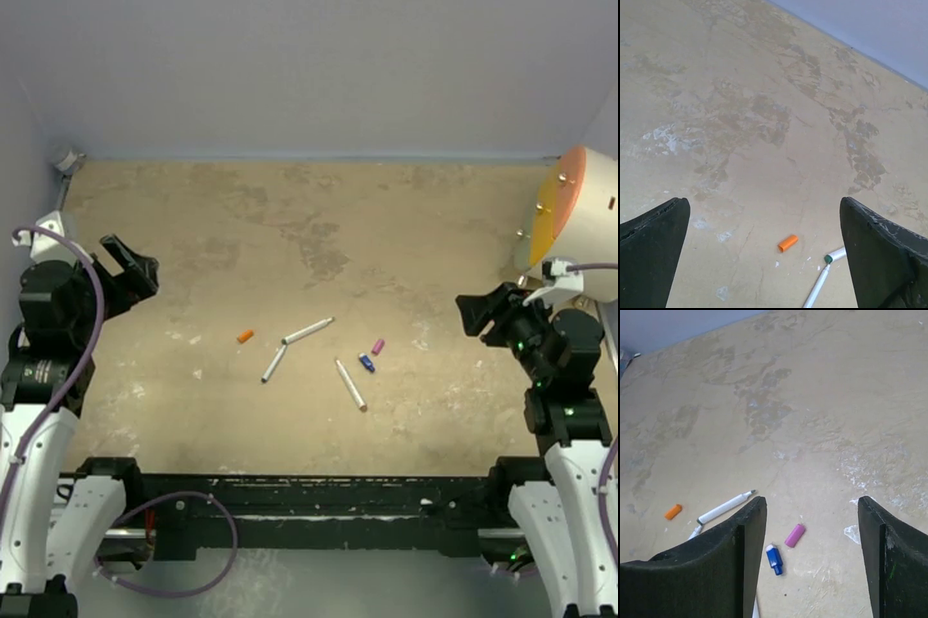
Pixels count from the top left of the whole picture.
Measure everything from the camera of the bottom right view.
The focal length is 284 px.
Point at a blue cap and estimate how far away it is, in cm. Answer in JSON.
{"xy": [773, 559], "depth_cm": 35.7}
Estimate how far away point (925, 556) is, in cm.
7.1
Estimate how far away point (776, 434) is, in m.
0.453
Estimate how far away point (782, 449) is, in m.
0.434
